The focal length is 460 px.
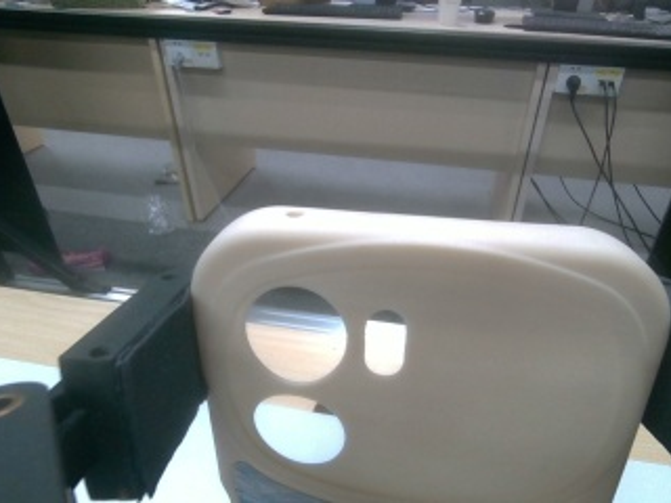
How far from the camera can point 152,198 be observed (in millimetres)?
1976

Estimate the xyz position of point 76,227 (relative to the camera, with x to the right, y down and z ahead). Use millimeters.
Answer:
(-1002, -93, 1831)

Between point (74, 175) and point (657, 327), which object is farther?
point (74, 175)

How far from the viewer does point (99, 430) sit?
6.7 centimetres

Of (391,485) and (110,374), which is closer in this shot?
(110,374)

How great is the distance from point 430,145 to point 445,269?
4.799 ft

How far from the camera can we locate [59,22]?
1002 mm

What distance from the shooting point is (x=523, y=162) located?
1400mm

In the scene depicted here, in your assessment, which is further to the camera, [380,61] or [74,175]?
[74,175]

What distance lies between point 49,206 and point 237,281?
88.13 inches

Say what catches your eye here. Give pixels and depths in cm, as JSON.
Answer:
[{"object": "smooth beige phone case", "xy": [435, 367], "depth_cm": 7.7}]

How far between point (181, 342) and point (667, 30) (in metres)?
1.59

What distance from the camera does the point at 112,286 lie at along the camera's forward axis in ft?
4.98

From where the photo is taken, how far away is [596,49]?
3.007 feet

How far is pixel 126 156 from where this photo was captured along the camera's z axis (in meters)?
2.38

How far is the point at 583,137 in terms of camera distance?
128.3 cm

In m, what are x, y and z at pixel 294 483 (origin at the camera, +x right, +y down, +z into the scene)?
(-0.008, 0.046, 0.090)

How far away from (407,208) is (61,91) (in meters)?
1.36
